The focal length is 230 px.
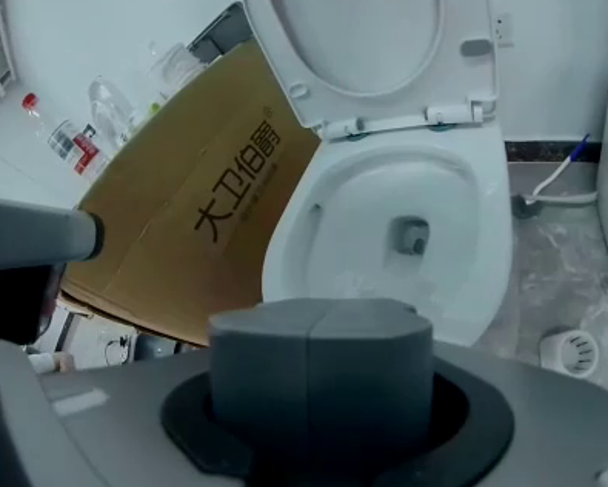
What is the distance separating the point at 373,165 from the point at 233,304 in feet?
1.479

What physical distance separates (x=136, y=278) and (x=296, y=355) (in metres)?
0.463

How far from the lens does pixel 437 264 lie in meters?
0.377

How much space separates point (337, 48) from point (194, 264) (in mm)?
485

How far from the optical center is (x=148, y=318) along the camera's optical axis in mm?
417

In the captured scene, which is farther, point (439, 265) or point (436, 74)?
point (439, 265)

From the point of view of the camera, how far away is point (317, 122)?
0.411 metres

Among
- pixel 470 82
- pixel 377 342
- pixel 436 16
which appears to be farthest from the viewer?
pixel 470 82

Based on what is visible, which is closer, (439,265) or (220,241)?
(439,265)

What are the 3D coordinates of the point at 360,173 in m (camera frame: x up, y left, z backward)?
(0.142, -0.114, -0.444)

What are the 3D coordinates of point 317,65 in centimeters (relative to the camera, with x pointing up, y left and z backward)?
(29.2, -1.5, -32.0)

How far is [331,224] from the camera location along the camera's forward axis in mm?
456

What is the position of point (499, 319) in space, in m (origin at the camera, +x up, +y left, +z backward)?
(-0.195, -0.454, -0.428)

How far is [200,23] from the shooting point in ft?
1.733

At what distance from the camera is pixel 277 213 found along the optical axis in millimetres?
646

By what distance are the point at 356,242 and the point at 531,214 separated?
0.524 meters

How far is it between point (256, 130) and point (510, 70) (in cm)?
68.7

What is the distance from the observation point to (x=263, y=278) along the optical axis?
1.192 ft

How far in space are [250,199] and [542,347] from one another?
0.776 metres

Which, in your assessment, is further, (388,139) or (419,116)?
(388,139)

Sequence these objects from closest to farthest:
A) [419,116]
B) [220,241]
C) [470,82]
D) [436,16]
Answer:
[436,16], [470,82], [419,116], [220,241]

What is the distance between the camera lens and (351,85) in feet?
1.077

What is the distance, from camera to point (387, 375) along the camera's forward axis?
0.052m
